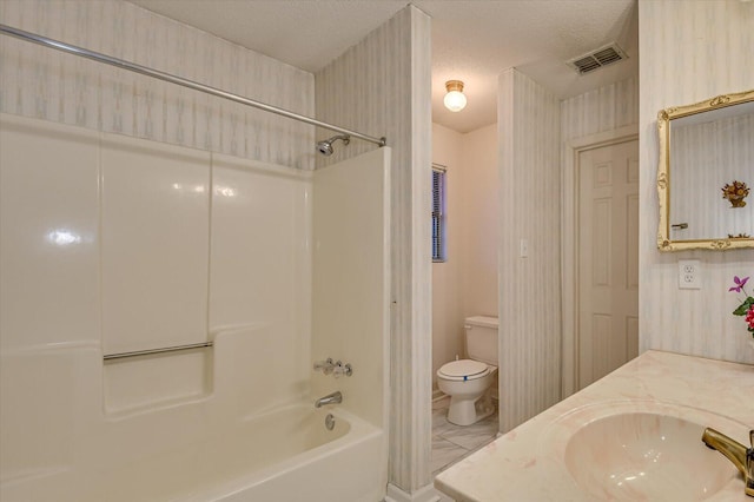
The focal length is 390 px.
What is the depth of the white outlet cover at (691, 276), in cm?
152.8
